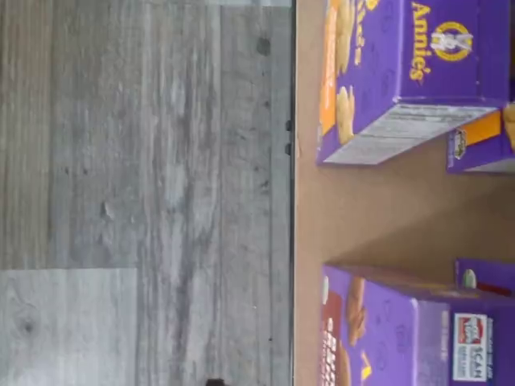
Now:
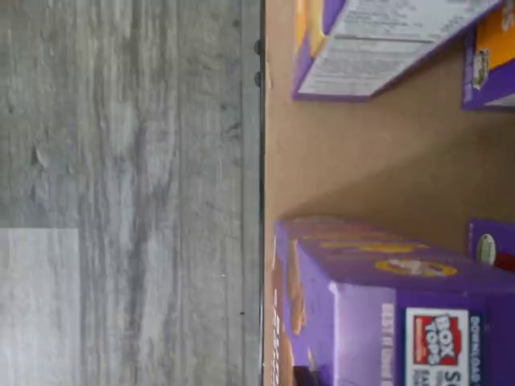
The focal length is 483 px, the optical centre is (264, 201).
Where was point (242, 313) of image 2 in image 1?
[270, 339]
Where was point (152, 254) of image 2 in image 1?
[196, 289]
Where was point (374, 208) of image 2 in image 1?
[381, 250]
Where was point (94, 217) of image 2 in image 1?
[150, 258]
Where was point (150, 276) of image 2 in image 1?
[195, 307]
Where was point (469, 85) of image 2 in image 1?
[451, 155]
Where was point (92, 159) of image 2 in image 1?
[150, 211]
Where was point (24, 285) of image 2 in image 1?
[90, 315]
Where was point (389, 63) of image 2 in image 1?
[393, 148]
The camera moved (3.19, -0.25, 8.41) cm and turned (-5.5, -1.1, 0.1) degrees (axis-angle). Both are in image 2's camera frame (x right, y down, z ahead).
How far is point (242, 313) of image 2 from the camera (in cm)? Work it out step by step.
In image 1: (270, 339)
Lens distortion: small
With the camera's turn undone = (270, 339) rotated by (5.5, 1.1, -0.1) degrees = (279, 290)
Disparity in x = 279 - 242 = 37 px
Pixels from centre = 279 - 264 = 15 px
Depth = (focal length × move right - pixels from centre × move ahead) / disparity = (483 × 3.19 - 15 × 8.41) / 37 = (1540.77 - 126.15) / 37 = 1414.62 / 37 = 38.2 cm
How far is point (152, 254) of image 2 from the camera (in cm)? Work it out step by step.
In image 1: (196, 289)
Lens distortion: small
With the camera's turn undone = (196, 289) rotated by (5.5, 1.1, -0.1) degrees = (206, 242)
Disparity in x = 206 - 152 = 54 px
Pixels from centre = 206 - 264 = -58 px
Depth = (focal length × move right - pixels from centre × move ahead) / disparity = (483 × 3.19 - (-58) × 8.41) / 54 = (1540.77 - (-487.78)) / 54 = 2028.55 / 54 = 37.6 cm
